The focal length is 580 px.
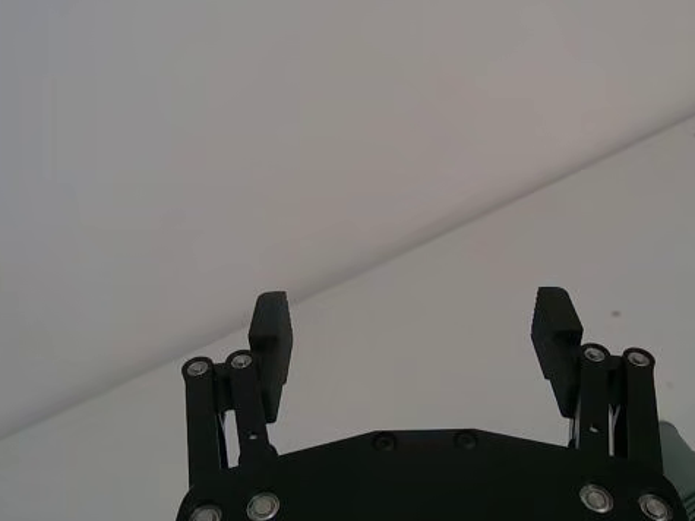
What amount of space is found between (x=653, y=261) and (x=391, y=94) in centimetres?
19.7

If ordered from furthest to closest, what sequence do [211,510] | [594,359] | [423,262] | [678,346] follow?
1. [423,262]
2. [678,346]
3. [594,359]
4. [211,510]

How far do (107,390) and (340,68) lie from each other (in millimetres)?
241

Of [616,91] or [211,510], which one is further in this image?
[616,91]

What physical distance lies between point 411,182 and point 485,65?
0.095m

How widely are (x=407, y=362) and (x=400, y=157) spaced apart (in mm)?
151

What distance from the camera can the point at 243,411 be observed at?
119mm

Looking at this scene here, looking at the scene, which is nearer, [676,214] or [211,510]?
[211,510]

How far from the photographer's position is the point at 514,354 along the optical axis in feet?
0.994

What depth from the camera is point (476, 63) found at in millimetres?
385

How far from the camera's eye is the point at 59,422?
1.124ft

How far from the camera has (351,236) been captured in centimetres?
41.0

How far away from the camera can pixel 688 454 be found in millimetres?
216

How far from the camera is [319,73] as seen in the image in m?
0.347

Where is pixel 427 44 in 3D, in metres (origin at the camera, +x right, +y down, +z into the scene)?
(0.052, -0.140, 0.365)

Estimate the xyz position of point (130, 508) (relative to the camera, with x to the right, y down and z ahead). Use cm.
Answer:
(-10.0, 11.5, 27.9)

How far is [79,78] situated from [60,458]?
198 mm

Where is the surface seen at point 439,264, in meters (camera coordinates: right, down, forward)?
(0.063, 0.002, 0.387)

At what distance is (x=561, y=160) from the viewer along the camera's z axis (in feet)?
1.491

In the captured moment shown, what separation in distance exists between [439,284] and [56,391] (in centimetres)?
24.2

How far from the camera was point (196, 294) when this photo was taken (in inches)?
14.93

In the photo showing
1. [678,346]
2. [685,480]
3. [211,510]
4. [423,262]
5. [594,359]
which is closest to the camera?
[211,510]

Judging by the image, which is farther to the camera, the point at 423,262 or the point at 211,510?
the point at 423,262
